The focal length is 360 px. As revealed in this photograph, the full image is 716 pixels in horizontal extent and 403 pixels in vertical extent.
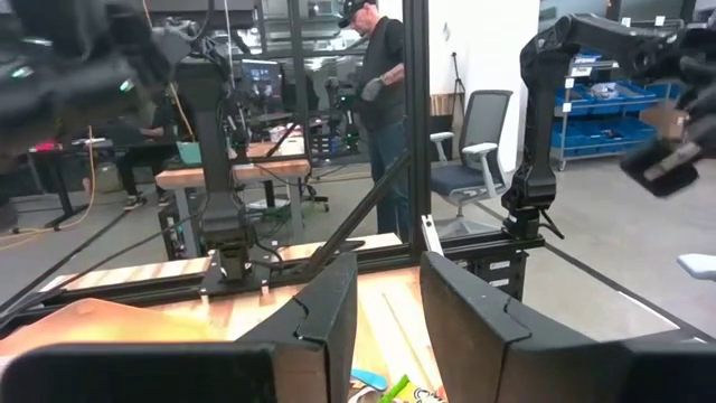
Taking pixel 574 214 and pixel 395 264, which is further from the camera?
pixel 574 214

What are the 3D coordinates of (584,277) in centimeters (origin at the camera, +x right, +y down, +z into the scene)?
(142.2, 45.8, 227.7)

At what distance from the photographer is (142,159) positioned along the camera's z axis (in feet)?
11.707

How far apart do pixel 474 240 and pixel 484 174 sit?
1.838 m

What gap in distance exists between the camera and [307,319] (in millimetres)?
65

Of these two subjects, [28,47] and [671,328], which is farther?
[671,328]

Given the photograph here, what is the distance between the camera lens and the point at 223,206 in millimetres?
631

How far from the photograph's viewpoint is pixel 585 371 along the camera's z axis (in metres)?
0.041

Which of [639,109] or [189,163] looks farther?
[639,109]

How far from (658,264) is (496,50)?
244.3 cm

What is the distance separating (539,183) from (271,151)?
1.651 m

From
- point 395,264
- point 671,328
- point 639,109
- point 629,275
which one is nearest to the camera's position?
point 395,264

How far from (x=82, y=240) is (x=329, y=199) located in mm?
2240

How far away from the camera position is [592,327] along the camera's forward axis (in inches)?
71.55

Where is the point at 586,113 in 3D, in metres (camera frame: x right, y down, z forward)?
(3.011, -1.211, 4.772)

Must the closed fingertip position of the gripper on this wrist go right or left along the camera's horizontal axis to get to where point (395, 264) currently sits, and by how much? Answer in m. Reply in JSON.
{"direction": "right", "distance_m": 0.061}

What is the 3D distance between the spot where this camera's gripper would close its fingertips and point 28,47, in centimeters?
31.9

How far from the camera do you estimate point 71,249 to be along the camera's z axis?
2.978 m

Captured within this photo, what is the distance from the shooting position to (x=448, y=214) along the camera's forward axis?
3097 mm

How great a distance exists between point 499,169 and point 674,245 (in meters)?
1.412

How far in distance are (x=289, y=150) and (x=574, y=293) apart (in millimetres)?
1878

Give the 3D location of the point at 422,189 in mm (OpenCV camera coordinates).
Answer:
(118, -29, 693)

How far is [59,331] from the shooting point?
20.84 inches

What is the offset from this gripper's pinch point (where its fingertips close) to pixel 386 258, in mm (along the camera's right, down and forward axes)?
(44, 92, 647)

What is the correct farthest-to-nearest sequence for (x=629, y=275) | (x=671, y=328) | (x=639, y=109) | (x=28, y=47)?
(x=639, y=109), (x=629, y=275), (x=671, y=328), (x=28, y=47)

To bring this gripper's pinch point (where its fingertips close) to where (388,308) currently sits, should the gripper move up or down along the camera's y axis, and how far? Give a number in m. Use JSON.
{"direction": "down", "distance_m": 0.154}

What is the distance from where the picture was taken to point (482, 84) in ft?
12.267
